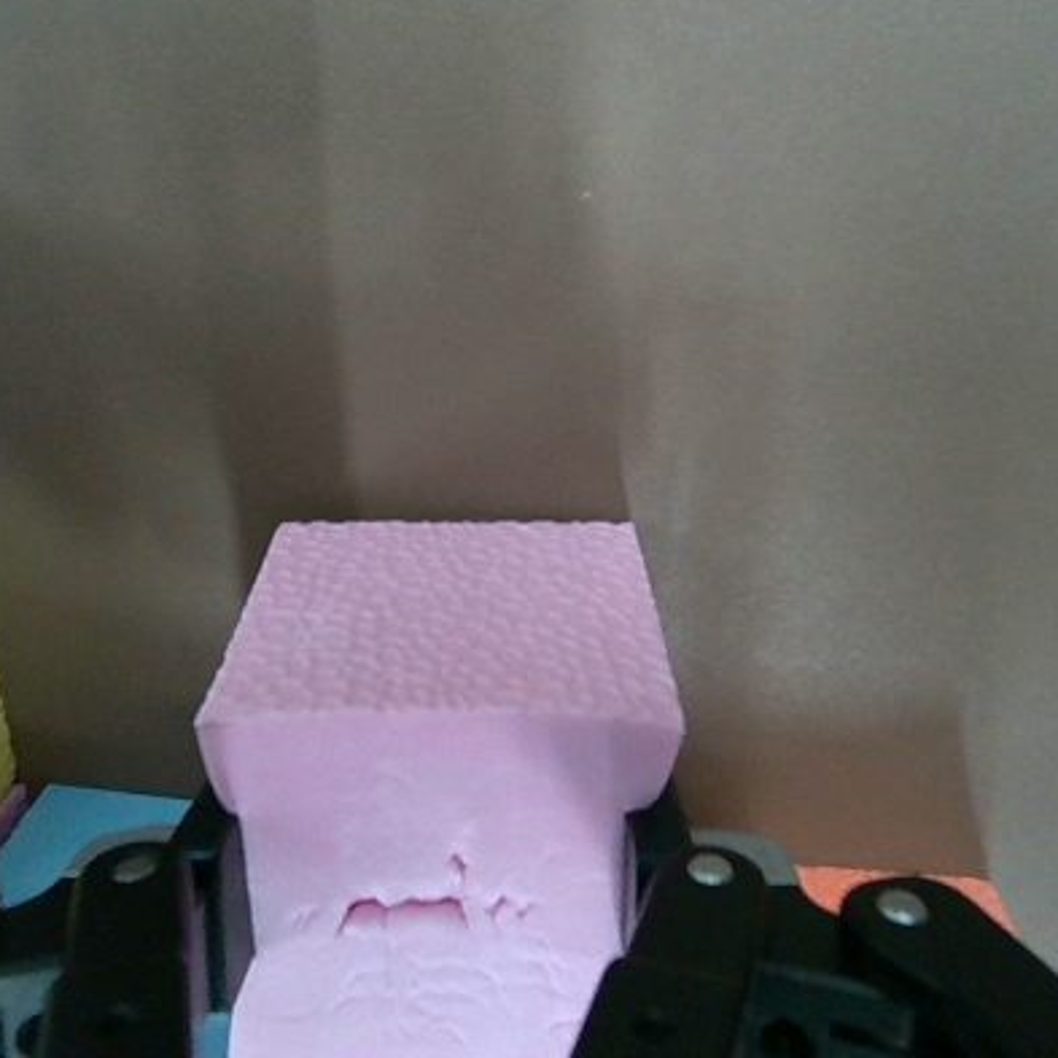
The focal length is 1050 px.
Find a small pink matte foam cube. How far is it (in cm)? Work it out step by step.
Pixel: (437, 722)
Endpoints: (216, 790), (658, 790)
Apparent size = 658 - 216 = 442 px
Real size ≈ 5.8 cm
Depth = focal length * real size / apparent size = 1050 * 5.8 / 442 = 13.8 cm
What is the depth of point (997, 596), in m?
0.18
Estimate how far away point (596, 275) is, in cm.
16.7
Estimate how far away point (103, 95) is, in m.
0.16
